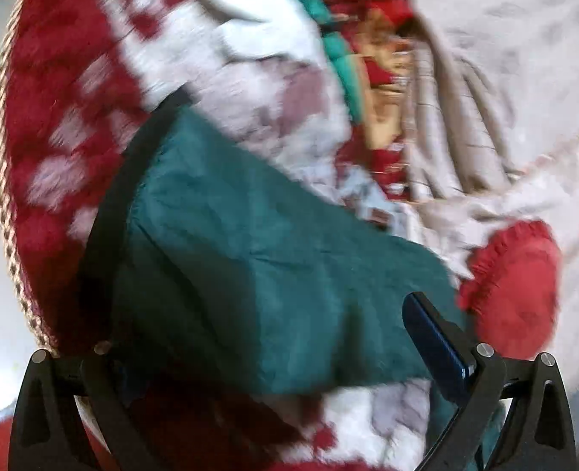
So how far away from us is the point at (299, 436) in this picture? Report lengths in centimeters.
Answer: Maybe 10.7 cm.
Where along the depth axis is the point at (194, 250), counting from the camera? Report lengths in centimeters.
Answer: That's 8.8 cm.
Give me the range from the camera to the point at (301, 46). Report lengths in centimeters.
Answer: Somewhere near 17.0 cm.
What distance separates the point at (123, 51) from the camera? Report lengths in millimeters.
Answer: The camera is 85 mm from the point at (123, 51).
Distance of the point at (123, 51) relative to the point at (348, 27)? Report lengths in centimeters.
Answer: 42.9 cm or so.
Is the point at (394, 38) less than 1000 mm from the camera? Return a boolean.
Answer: true
